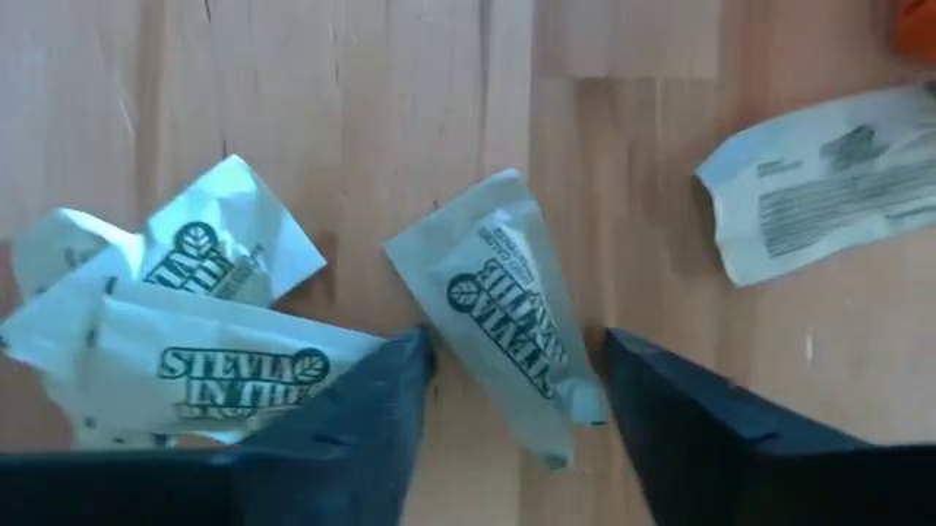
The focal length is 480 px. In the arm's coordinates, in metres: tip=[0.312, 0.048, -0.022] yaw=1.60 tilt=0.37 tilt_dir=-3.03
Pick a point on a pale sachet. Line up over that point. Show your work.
Pale sachet: at (473, 257)
Where the gripper would land: (521, 344)
Gap right in the image ≈ -0.010 m
Gap up in the image ≈ 0.019 m
Image right, in the arm's axes = (cos(yaw), sin(yaw)) = (cos(1.60), sin(1.60)) = (-0.029, 1.000)
Image up, in the arm's axes = (-sin(yaw), cos(yaw)) = (-1.000, -0.029)
Move = gap right × image right + gap up × image up = -0.010 × (-0.029, 1.000) + 0.019 × (-1.000, -0.029) = (-0.019, -0.011) m
New position = tip + move = (0.312, 0.048) + (-0.019, -0.011) = (0.293, 0.037) m
Length of the move = √((-0.019)² + (-0.011)²) = 0.022 m
Lined up already (within 0.02 m)? 0.022 ≥ 0.02, so no
